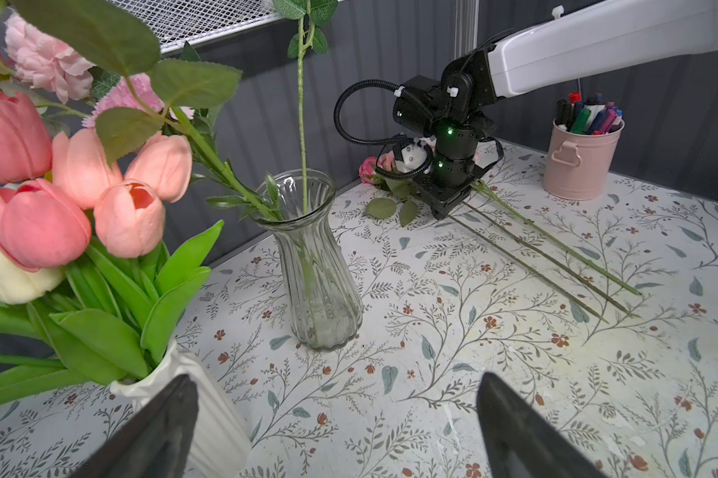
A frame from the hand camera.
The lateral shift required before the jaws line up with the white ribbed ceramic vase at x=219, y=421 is 10.7 centimeters to the left.
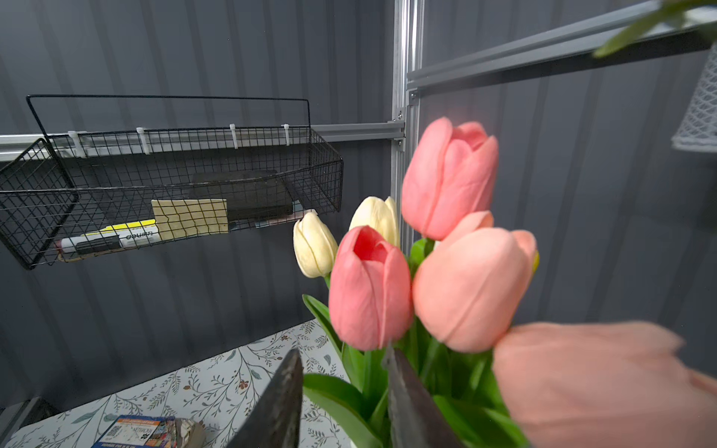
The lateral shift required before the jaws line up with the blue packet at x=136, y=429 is 27.9 centimeters to the left.
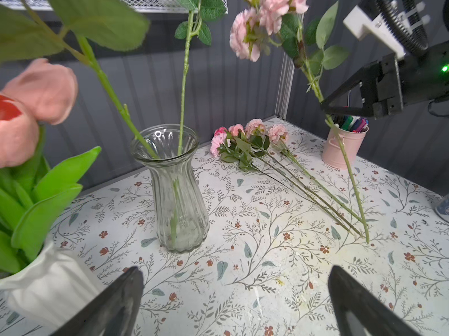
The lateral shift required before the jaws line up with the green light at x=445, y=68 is 22.1 centimeters to the right.
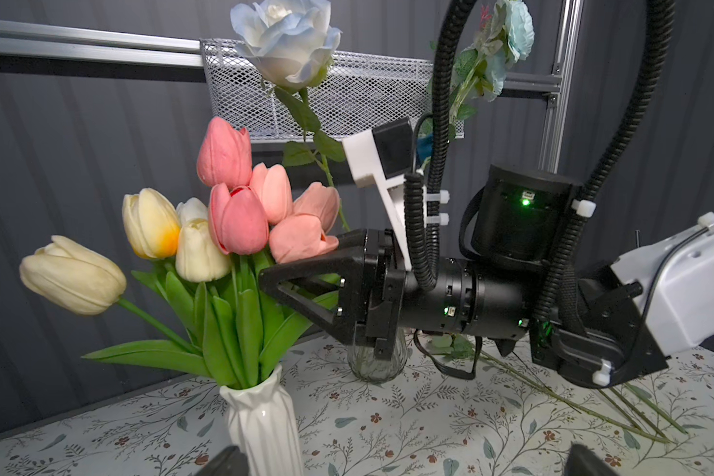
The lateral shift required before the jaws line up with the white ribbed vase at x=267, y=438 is 12.0 centimeters to the left.
